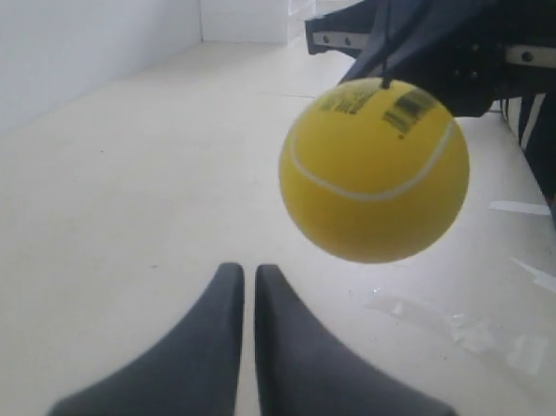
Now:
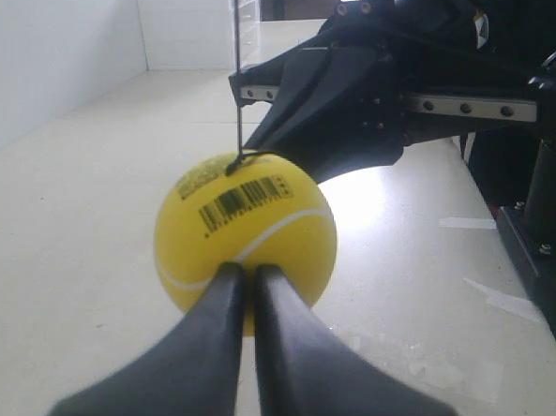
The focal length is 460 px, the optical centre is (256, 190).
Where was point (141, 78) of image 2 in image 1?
[195, 48]
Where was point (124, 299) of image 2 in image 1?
[178, 247]
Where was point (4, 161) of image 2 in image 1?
[67, 116]
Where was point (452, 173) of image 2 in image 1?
[507, 159]
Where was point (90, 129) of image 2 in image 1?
[147, 93]
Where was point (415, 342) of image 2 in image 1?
[459, 312]
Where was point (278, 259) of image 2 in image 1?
moved
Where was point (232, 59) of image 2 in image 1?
[287, 35]
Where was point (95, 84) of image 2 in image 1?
[152, 51]
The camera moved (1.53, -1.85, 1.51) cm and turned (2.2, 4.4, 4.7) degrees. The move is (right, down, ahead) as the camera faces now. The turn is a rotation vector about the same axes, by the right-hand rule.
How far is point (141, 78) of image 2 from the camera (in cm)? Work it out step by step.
In image 1: (195, 48)
Lens distortion: small
Corrected for the turn = (195, 48) rotated by (-2.2, -4.4, -4.7) degrees = (149, 72)
Disparity in x = 149 - 141 = 8 px, too small to triangulate
Depth: about 112.1 cm
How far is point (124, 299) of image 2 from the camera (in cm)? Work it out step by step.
In image 1: (178, 247)
Lens distortion: small
Corrected for the turn = (178, 247) rotated by (-2.2, -4.4, -4.7) degrees = (146, 274)
Disparity in y = 274 - 299 = -25 px
Pixels from centre = 274 - 190 = 84 px
Depth = (focal length * move down - pixels from centre * move ahead) / disparity = (460 * (-1.85) - 84 * 1.51) / (-25) = (-851 - 126.84) / (-25) = -977.84 / (-25) = 39.1 cm
